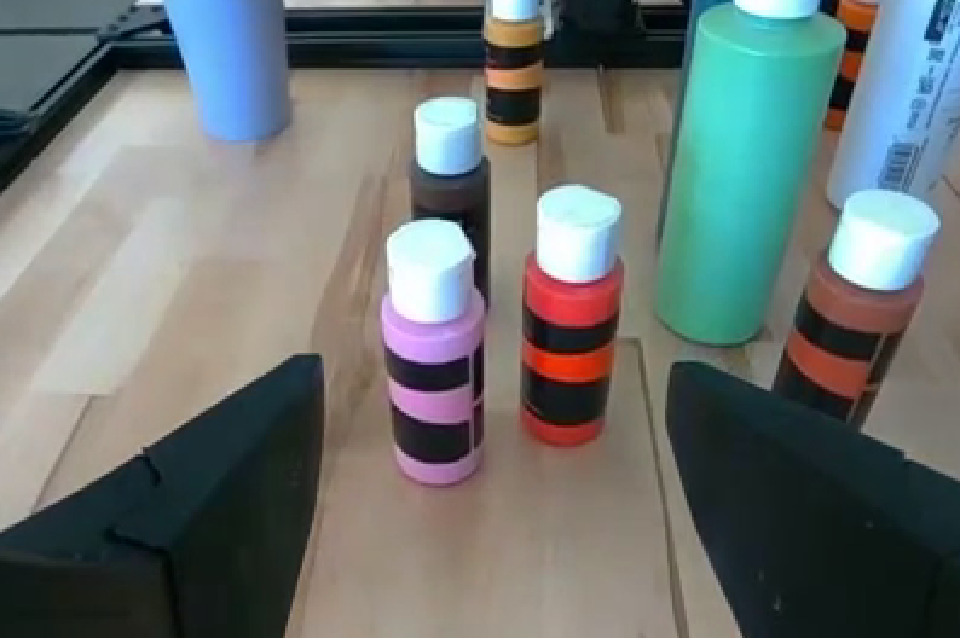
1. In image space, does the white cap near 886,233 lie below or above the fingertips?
above
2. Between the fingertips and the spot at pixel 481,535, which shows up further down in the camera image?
the spot at pixel 481,535
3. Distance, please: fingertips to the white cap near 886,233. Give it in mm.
181 mm
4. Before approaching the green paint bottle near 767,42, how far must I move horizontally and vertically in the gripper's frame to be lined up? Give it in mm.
right by 102 mm, then up by 33 mm
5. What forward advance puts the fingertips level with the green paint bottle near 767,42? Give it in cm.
17.1 cm
